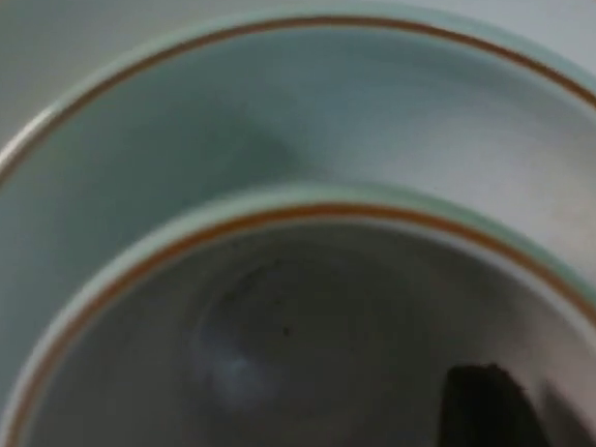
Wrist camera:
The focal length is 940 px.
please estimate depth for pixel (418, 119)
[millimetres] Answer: 162 mm
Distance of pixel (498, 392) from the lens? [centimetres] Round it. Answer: 10 cm
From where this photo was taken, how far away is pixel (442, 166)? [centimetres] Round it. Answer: 17 cm
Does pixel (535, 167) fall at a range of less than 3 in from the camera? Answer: No
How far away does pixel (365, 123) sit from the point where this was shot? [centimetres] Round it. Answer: 16 cm
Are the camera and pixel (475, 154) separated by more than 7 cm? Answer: Yes
